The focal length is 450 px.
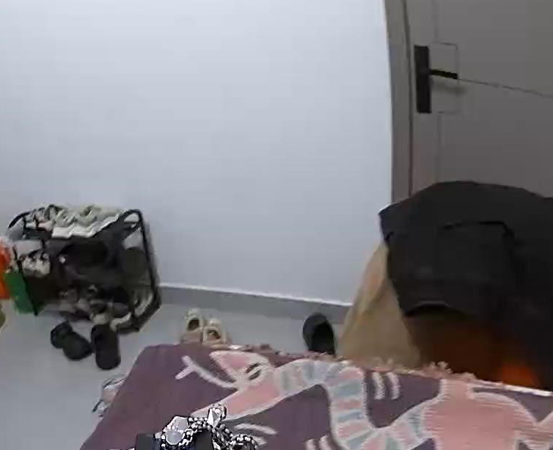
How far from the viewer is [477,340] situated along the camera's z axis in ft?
2.015

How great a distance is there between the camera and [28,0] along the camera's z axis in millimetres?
1606

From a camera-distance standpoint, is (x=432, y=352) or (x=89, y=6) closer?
(x=432, y=352)

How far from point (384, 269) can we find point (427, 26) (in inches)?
43.79

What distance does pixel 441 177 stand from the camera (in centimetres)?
157.5

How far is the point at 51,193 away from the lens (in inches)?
77.02

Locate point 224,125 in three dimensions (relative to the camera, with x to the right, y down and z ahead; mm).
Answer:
(-181, -378, 1687)

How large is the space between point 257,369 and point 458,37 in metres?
1.379

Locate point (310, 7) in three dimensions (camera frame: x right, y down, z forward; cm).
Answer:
(15.6, -76.6, 146.4)

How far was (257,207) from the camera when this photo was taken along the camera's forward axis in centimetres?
179.0

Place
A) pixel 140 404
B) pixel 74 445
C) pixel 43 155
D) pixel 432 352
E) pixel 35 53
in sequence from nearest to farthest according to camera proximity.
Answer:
1. pixel 140 404
2. pixel 432 352
3. pixel 74 445
4. pixel 35 53
5. pixel 43 155

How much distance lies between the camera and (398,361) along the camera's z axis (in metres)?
0.631

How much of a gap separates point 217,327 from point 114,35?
1.266 metres

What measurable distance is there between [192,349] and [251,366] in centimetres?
7.8

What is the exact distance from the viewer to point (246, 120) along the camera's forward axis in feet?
5.462

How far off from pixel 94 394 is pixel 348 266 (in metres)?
1.107

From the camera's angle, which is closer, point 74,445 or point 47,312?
point 74,445

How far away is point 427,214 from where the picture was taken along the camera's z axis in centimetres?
67.4

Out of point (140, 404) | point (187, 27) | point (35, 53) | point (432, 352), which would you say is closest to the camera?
point (140, 404)

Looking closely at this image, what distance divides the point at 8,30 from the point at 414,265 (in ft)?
6.445

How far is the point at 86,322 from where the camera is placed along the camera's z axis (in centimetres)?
185.4

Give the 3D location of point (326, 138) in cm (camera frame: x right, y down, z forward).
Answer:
(19.0, -31.8, 163.3)

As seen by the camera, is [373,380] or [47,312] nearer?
[373,380]
